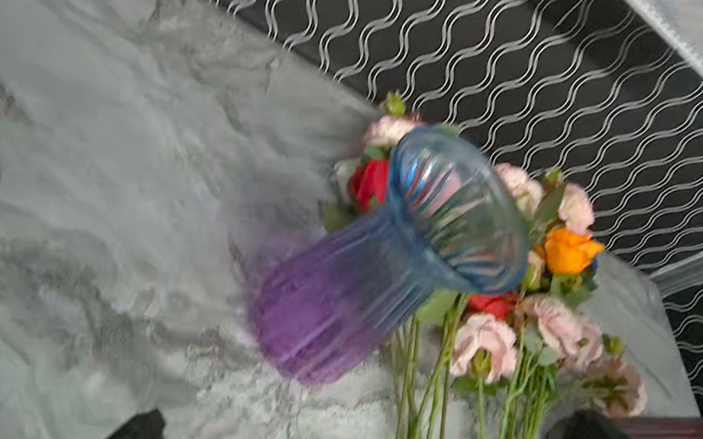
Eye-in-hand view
1. How far does the camera sit from the point at (83, 241)? No need to be exact. Answer in a sentence.
The camera is 0.33 meters from the point at (83, 241).
2. I'd like to know the distance between the point at (106, 245) and the point at (391, 209). No need to be exact. Answer in a sentence.
I'd say 0.25 meters.
3. closer one? the point at (391, 209) / the point at (488, 18)
Answer in a sentence.
The nearer one is the point at (391, 209).
4. Tell me the distance between the camera and the point at (278, 170). No need to be exact. Answer in a sentence.
I'd say 0.47 meters.
5. How much is the distance from the point at (278, 170) to the point at (83, 436)? No need to be exact. Tell me briefly.
Straight line: 0.27 meters.
6. How far apart, point to point, are the point at (83, 241) and the point at (488, 18)? No need to be exact. Answer in a sentence.
My estimate is 0.51 meters.
7. How far into the scene is the point at (106, 245), counting from the camera? No need to be exact. Tell me briefly.
0.34 meters, roughly.
8. Find the depth of the point at (320, 32). No need to be exact. Answer in a sentence.
It's 0.58 meters away.
